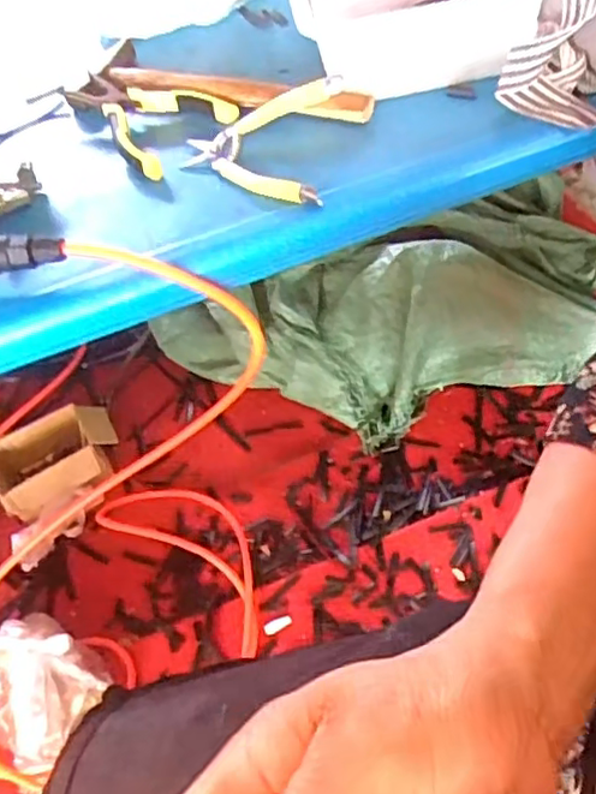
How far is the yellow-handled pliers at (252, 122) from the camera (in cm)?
57.5
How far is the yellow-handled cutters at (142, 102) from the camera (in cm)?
63.4
